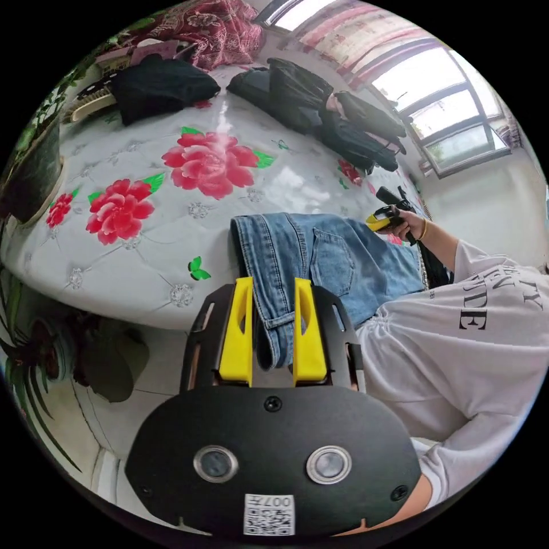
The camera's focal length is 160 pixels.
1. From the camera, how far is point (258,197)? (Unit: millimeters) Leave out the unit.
262
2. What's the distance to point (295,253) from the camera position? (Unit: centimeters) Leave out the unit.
22.2
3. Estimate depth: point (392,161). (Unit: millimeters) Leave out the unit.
414
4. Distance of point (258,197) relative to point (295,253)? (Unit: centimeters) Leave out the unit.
12.9
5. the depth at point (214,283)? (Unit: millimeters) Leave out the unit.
203
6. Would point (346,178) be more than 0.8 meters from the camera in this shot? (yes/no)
no
